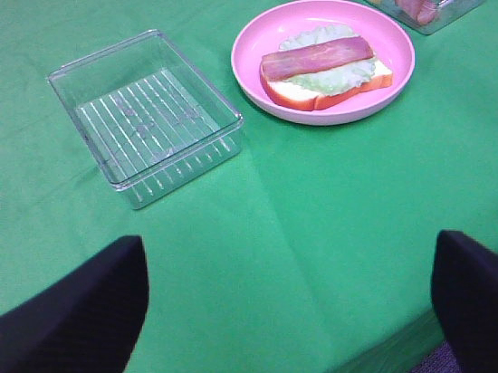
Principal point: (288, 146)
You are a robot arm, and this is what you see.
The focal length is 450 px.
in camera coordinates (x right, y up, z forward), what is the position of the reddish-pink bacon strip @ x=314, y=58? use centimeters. (3.1, 10.1, 51.1)
